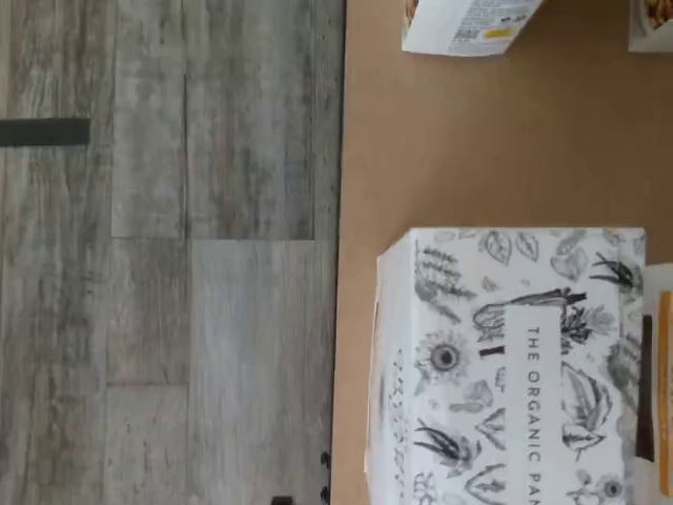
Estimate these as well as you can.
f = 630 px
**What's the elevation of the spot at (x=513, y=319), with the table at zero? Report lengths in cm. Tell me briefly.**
Its height is 18.5 centimetres.

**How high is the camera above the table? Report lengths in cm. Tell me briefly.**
It's 35.3 centimetres up.

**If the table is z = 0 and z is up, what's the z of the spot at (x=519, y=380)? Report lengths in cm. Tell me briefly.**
Its height is 18.6 centimetres.

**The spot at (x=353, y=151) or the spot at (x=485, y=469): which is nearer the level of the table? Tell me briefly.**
The spot at (x=353, y=151) is lower.

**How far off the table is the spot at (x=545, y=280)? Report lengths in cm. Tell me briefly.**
It's 18.5 centimetres up.

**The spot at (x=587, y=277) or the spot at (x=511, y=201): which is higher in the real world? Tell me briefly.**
The spot at (x=587, y=277) is higher.

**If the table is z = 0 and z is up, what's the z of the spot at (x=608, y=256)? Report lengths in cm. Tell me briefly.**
It's 18.4 centimetres up.

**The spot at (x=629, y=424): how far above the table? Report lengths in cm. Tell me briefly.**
Its height is 18.7 centimetres.

